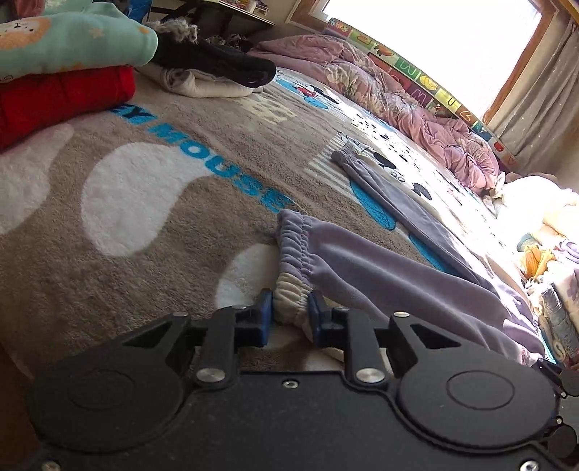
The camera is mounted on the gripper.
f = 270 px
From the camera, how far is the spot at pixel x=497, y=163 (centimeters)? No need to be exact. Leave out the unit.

130

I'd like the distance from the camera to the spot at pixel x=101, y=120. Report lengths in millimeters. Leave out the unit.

185

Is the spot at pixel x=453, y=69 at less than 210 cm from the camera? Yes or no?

Yes

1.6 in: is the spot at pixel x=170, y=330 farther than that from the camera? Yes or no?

Yes

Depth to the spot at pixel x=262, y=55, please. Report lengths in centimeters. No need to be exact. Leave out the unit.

126

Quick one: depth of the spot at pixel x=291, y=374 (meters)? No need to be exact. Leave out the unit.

0.06

